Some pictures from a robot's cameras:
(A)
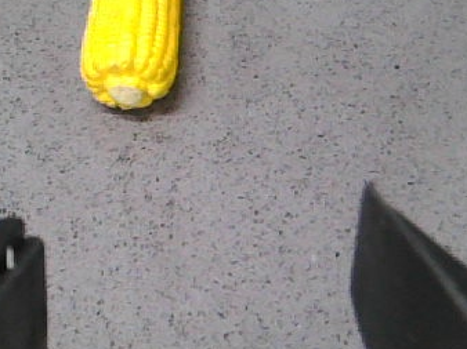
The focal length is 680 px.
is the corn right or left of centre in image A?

left

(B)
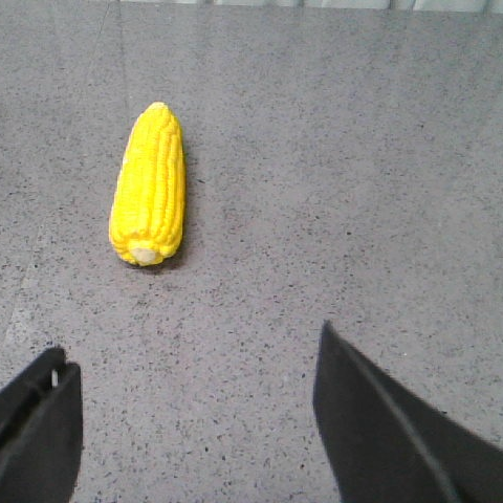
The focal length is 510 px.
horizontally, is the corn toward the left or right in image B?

left

